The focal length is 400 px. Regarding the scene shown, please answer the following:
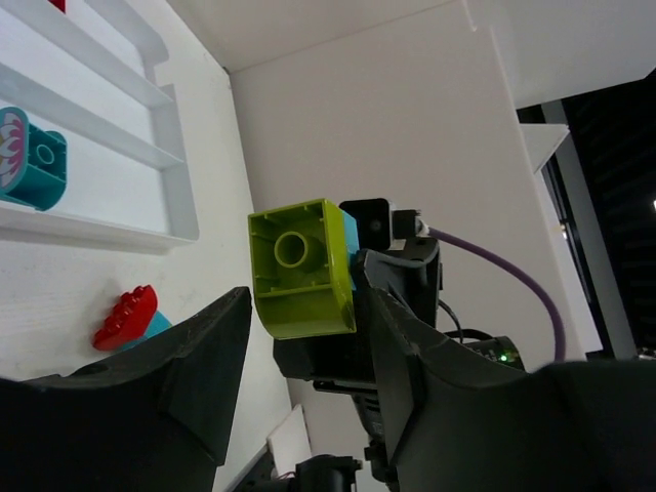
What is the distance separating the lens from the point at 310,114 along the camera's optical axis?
0.84 metres

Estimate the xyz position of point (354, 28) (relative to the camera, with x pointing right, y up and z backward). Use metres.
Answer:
(0.049, 0.459, -0.818)

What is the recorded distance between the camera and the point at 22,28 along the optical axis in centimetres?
32.3

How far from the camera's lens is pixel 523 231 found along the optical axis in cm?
74.7

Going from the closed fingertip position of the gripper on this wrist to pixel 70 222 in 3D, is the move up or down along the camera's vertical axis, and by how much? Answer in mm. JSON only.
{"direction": "up", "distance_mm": 37}

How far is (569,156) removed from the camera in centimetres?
361.8

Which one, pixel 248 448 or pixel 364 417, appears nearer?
pixel 364 417

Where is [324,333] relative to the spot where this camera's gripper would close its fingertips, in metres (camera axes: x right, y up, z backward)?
(0.004, -0.015, -0.002)

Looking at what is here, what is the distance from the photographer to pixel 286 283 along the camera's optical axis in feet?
0.49

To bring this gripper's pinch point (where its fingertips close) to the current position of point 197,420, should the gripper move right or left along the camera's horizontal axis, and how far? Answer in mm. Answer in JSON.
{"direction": "left", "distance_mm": 23}

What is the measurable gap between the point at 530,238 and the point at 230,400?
2.459 feet

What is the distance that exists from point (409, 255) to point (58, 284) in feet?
0.87

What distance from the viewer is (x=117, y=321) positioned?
33.0cm

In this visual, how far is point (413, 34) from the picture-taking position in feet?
2.66

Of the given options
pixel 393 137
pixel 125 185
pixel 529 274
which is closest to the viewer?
pixel 125 185

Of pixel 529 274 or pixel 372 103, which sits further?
pixel 372 103

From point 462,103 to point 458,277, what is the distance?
0.34 m

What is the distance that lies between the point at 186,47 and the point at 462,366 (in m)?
0.72

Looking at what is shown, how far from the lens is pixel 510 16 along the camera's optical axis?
0.87 metres

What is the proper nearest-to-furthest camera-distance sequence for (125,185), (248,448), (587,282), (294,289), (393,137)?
(294,289), (125,185), (248,448), (393,137), (587,282)

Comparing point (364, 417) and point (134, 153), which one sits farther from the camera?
point (134, 153)

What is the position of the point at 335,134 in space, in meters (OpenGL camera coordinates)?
(0.011, 0.240, -0.823)

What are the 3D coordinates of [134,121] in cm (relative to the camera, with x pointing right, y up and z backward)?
(-22.1, 14.8, -45.1)

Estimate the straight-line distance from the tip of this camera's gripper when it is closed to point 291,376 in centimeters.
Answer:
9.1

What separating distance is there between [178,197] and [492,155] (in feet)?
1.92

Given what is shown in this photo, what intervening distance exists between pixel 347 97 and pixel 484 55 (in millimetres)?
279

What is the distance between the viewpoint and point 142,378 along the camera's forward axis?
66mm
